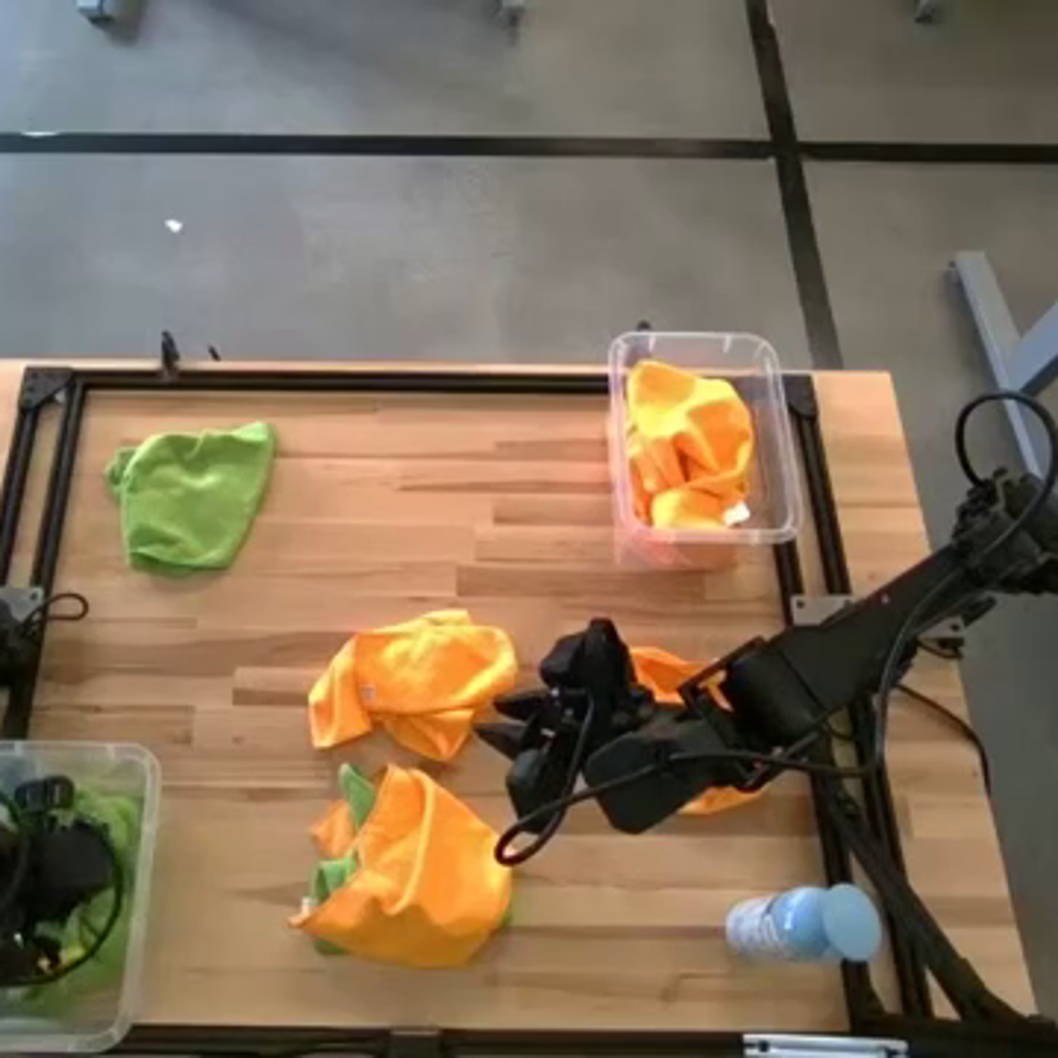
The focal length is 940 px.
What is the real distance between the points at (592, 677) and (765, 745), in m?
0.123
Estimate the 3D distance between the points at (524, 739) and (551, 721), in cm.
7.7
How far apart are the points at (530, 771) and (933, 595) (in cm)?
29.4
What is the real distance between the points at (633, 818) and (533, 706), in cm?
18.4
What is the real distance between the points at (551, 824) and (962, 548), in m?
0.337
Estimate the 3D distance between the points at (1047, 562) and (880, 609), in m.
0.114
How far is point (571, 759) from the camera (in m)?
0.703
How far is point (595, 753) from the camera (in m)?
0.690
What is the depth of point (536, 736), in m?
0.713
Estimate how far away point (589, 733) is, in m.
0.681
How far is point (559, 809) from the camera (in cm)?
67.6
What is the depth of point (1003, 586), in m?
0.630
